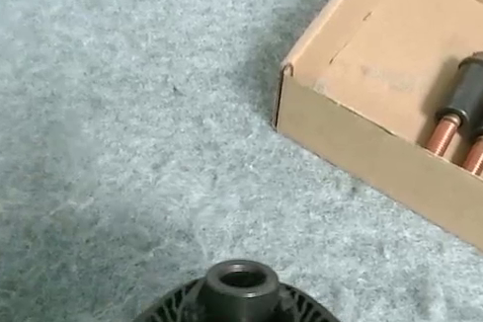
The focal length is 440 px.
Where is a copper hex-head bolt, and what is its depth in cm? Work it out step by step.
Location: (476, 74)
Edge pixels: (447, 96), (478, 111)
Apparent span = √((478 − 447)² + (111 − 96)²) = 34 px
Actual span ≈ 1.7 cm
Depth = focal length × actual span / apparent span = 440 × 1.7 / 34 = 22.0 cm
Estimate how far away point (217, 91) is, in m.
0.24
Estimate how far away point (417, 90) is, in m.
0.24
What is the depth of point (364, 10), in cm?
24.8
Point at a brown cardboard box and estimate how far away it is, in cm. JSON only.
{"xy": [368, 72], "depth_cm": 24.8}
